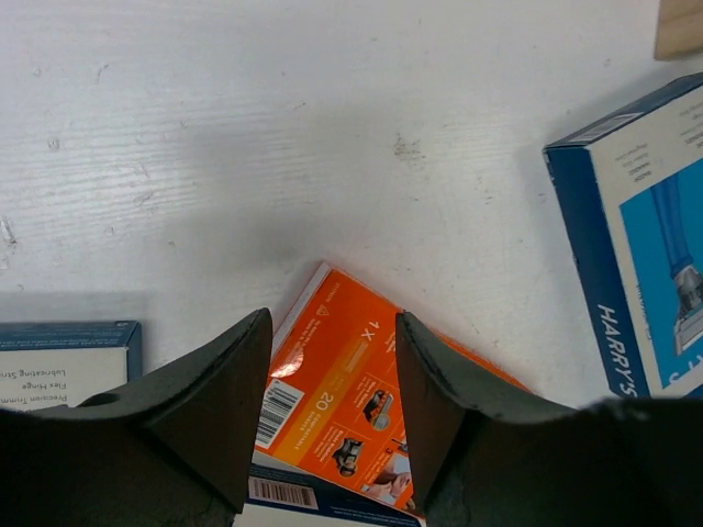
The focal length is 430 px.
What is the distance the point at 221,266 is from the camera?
219mm

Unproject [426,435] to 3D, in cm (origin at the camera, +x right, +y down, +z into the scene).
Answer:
(1.6, 3.5, 9.1)

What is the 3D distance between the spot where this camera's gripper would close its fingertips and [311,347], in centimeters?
6.7

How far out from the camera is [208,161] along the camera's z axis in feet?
0.68

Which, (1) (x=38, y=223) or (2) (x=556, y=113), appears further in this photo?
(2) (x=556, y=113)

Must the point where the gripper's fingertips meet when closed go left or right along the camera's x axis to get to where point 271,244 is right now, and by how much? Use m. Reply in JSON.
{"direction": "left", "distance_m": 0.035}

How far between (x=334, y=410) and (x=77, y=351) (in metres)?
0.12

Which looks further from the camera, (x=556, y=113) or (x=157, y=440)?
(x=556, y=113)

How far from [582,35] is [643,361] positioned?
7.92 inches

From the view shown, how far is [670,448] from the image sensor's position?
31 mm

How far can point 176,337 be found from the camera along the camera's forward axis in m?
0.22

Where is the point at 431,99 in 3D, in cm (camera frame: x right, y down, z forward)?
(4.4, -9.1, 23.2)

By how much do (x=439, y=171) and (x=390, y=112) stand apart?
43mm

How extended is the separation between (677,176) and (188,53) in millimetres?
273

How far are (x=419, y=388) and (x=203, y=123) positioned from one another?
0.540 ft

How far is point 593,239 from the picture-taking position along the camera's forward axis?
256 mm

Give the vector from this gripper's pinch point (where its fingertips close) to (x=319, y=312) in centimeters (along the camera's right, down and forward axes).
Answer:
(-1.0, 0.4, 5.9)

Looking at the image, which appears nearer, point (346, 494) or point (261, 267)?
point (261, 267)

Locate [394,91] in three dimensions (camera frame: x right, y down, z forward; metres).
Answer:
(0.024, -0.092, 0.225)

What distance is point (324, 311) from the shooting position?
209 mm

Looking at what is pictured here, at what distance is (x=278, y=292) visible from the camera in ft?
0.75

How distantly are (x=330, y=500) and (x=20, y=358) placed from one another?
0.17 metres

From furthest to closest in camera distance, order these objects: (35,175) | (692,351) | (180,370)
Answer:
(692,351) → (35,175) → (180,370)

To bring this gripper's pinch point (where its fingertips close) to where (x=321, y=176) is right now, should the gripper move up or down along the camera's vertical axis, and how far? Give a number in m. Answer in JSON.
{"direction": "up", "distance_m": 0.065}

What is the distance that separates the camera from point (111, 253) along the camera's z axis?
0.20 metres

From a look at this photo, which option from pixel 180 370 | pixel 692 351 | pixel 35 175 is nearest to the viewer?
pixel 180 370

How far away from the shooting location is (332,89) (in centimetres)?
21.6
